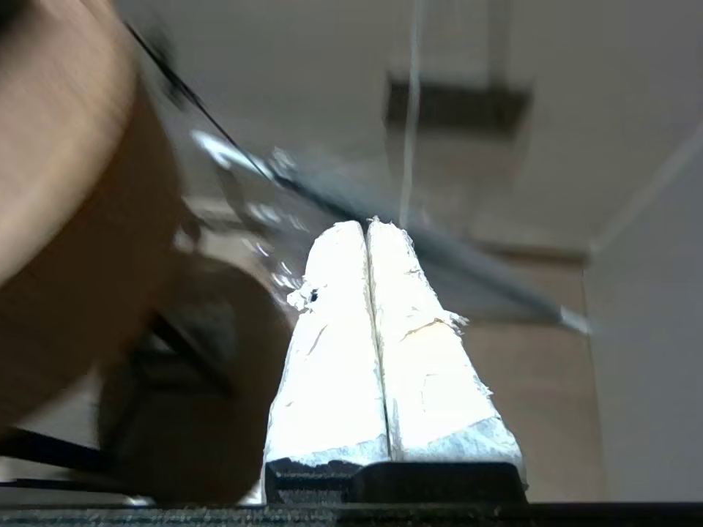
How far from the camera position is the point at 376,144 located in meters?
0.69

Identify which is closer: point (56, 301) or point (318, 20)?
point (56, 301)

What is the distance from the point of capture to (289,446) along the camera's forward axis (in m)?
0.07

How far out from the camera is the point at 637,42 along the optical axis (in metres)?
0.51

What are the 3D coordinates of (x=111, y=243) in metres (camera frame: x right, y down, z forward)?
(-0.169, -0.014, 0.320)

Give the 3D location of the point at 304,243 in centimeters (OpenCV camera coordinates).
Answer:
(-8.8, -3.6, 85.6)

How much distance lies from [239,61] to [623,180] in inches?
22.00

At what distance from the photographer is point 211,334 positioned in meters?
0.84

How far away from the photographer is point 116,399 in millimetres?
778

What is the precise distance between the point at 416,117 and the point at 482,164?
5.29 inches

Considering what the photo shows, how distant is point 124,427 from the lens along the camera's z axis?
0.76 meters

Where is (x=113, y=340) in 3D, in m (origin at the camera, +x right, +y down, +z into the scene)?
(-0.191, 0.062, 0.366)

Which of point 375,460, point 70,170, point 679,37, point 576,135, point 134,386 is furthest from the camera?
point 134,386

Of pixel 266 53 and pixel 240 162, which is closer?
pixel 266 53

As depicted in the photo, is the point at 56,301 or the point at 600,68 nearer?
the point at 56,301

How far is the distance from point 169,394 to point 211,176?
38.0cm

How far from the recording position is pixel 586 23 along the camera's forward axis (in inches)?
19.60

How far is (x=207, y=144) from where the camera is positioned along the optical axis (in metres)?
0.72

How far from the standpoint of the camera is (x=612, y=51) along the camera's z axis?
52.2 cm

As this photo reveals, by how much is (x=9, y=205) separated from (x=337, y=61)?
1.350 ft

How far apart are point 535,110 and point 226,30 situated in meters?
0.39

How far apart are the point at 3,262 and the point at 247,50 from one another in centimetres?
41.4

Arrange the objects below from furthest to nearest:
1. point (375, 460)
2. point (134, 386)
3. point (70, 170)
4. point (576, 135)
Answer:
point (134, 386) → point (576, 135) → point (70, 170) → point (375, 460)
